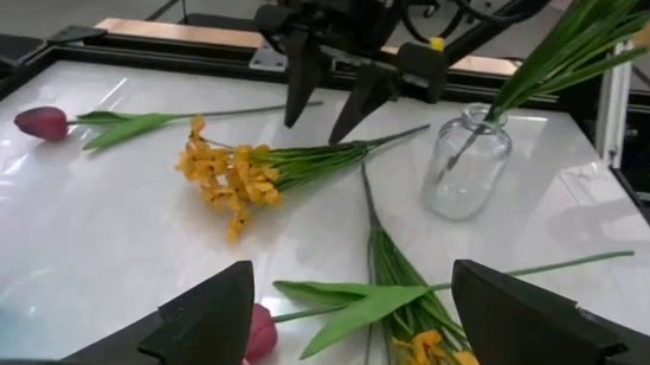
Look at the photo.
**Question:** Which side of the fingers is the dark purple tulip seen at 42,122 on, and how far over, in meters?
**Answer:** 0.298 meters to the left.

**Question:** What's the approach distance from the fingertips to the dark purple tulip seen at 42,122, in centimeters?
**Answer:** Roughly 30.8 centimeters.

